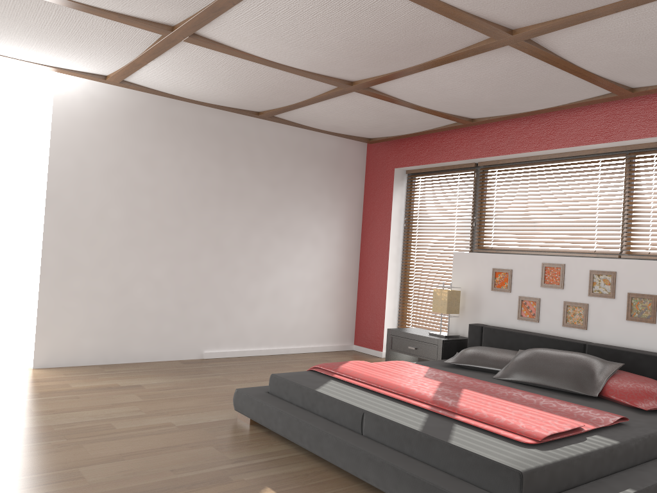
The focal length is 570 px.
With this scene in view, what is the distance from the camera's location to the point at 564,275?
452 centimetres

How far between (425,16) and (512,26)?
1.68 feet

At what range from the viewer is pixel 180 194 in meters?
5.36

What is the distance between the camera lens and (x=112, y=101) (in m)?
4.97

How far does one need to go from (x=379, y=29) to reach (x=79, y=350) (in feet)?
11.9

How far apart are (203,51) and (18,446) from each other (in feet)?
8.46

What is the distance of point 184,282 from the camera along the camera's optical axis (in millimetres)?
5409

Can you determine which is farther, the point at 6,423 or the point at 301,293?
the point at 301,293

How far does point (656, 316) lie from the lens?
3960mm

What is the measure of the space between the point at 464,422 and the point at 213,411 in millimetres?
1768

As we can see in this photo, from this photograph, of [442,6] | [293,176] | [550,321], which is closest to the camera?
[442,6]

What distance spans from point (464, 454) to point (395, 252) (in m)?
4.07

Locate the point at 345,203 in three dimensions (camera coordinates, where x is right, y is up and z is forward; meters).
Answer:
(0.20, 0.49, 6.56)

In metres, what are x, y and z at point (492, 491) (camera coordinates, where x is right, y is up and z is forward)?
(0.65, -0.97, 2.25)

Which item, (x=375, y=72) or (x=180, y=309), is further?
(x=180, y=309)

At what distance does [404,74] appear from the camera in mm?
3925

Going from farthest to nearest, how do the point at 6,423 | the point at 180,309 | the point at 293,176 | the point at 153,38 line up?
the point at 293,176, the point at 180,309, the point at 153,38, the point at 6,423

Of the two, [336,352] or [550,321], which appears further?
[336,352]

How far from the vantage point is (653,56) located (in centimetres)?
321

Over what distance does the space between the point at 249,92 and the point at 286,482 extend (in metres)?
2.97

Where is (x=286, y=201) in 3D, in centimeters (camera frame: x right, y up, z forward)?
(-45, 48, 607)

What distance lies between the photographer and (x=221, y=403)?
3982 mm

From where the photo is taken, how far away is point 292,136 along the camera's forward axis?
6098 mm
